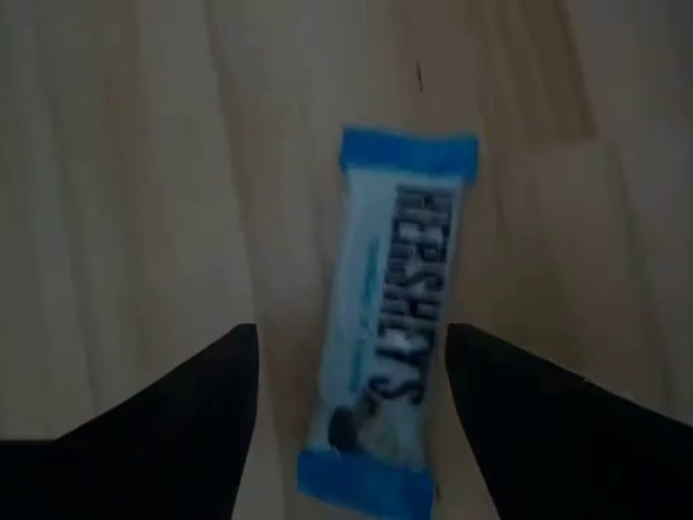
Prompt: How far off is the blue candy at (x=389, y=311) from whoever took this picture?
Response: The blue candy at (x=389, y=311) sits 11.7 cm from the camera.

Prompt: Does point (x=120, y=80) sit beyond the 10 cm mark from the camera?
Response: Yes

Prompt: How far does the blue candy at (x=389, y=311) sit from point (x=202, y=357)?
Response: Straight-line distance, point (x=202, y=357) to the blue candy at (x=389, y=311): 5.0 cm.

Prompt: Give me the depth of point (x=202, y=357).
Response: By my estimate, point (x=202, y=357) is 8.2 cm from the camera.

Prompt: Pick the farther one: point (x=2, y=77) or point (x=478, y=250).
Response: Depth comparison of point (x=2, y=77) and point (x=478, y=250): the farther is point (x=2, y=77).

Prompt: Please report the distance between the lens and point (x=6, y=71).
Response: Point (x=6, y=71) is at a depth of 14.8 cm.

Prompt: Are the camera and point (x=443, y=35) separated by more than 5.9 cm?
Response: Yes

